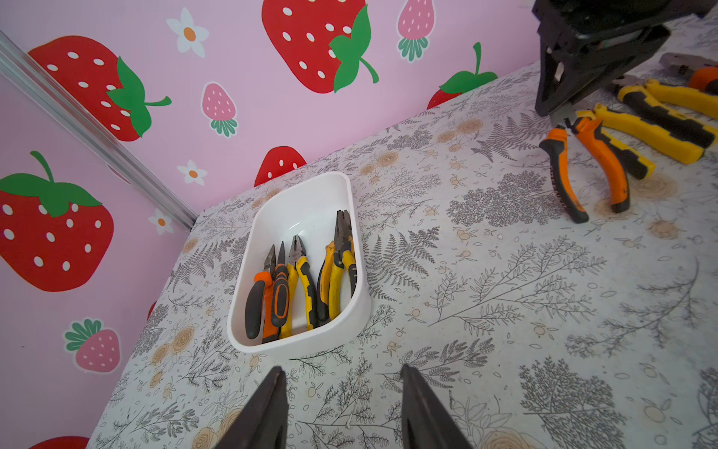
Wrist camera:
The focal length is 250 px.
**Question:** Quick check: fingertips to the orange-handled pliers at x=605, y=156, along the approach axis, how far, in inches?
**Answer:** 6.8 inches

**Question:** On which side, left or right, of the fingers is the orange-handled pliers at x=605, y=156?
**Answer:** Right

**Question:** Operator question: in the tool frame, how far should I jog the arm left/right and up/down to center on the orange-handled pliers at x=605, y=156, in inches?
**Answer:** 9.3 inches to the right, 1.7 inches up

